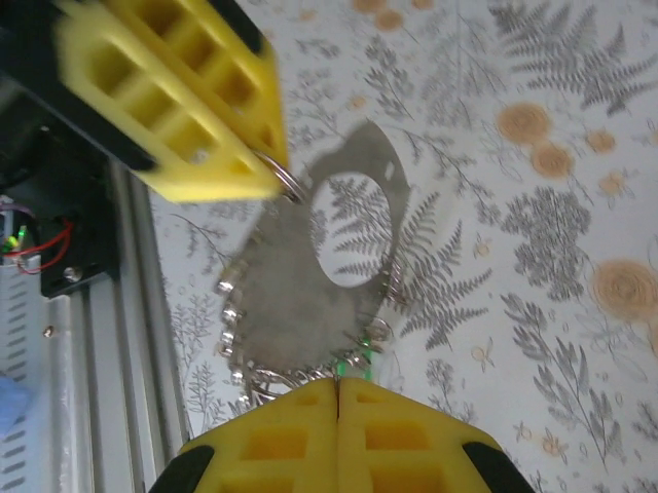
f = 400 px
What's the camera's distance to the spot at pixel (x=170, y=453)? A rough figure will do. The depth at the spot at pixel (x=170, y=453) is 281mm.
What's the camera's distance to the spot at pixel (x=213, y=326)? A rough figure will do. The depth at the spot at pixel (x=213, y=326) is 307mm.
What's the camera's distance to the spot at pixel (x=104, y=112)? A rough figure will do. The depth at the spot at pixel (x=104, y=112) is 93mm.
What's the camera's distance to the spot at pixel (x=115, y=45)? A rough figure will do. The depth at the spot at pixel (x=115, y=45) is 92mm.
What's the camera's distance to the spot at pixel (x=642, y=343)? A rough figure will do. The depth at the spot at pixel (x=642, y=343) is 243mm.
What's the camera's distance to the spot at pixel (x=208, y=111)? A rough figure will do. The depth at the spot at pixel (x=208, y=111) is 103mm.
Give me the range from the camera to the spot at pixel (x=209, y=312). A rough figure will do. From the lens, the spot at pixel (x=209, y=312) is about 312mm away.
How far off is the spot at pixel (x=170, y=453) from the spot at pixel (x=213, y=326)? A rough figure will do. The real-world distance between the spot at pixel (x=213, y=326) and the spot at pixel (x=170, y=453) is approximately 92mm.
